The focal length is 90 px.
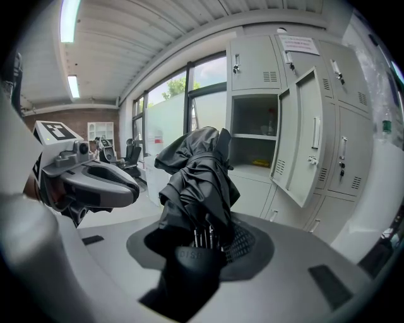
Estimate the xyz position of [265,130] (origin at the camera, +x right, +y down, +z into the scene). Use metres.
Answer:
(0.474, -0.238, 0.627)

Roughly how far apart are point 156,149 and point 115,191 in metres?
1.393

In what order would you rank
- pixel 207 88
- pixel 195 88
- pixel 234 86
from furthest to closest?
1. pixel 195 88
2. pixel 207 88
3. pixel 234 86

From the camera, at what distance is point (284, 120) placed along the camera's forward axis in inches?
12.56

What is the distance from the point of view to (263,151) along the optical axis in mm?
751

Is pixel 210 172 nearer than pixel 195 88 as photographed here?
Yes

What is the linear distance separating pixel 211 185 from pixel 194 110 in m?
1.686

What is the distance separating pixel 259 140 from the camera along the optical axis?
2.466ft

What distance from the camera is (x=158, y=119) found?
2.010m

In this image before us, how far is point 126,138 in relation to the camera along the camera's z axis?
272.5 centimetres

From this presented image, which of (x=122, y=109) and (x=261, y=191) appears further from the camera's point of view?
(x=122, y=109)

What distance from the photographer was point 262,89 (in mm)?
364

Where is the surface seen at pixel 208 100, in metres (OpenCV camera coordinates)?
(0.102, -0.969, 1.342)

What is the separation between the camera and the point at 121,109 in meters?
2.734

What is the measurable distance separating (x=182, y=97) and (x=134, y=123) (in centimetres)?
234.2

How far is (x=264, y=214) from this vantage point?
457mm

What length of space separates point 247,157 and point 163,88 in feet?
7.763
